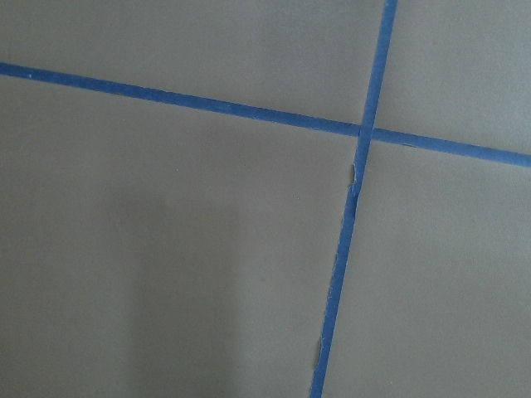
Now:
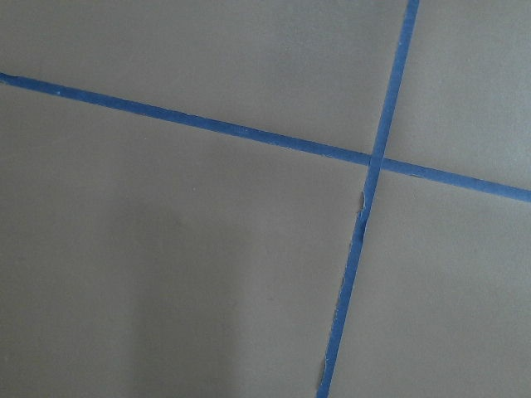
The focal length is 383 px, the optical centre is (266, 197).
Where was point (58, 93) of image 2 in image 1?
[29, 76]
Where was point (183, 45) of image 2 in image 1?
[157, 18]
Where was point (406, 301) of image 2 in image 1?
[403, 275]
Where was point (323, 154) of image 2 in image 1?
[310, 127]
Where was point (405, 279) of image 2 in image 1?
[400, 253]
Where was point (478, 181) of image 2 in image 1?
[474, 147]
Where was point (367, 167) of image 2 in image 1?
[356, 139]
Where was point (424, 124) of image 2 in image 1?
[415, 90]
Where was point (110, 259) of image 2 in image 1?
[95, 246]
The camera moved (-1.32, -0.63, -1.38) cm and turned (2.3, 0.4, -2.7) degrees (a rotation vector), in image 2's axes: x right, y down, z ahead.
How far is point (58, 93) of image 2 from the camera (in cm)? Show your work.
Same point in image 1: (29, 76)
Lens distortion: small
With the camera's turn undone = (29, 76) rotated by (-2.3, -0.4, 2.7) degrees = (34, 81)
Parallax in x = 34 - 58 = -24 px
Pixels from centre = 34 - 266 = -232 px
Depth = (focal length * move right - pixels from centre * move ahead) / parallax = (383 * (-1.32) - (-232) * (-1.38)) / (-24) = (-505.56 - 320.16) / (-24) = -825.72 / (-24) = 34.4 cm
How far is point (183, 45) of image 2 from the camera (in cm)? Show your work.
Same point in image 1: (157, 18)
Lens distortion: small
With the camera's turn undone = (157, 18) rotated by (-2.3, -0.4, 2.7) degrees = (164, 31)
Parallax in x = 164 - 183 = -19 px
Pixels from centre = 164 - 266 = -102 px
Depth = (focal length * move right - pixels from centre * move ahead) / parallax = (383 * (-1.32) - (-102) * (-1.38)) / (-19) = (-505.56 - 140.76) / (-19) = -646.32 / (-19) = 34.0 cm
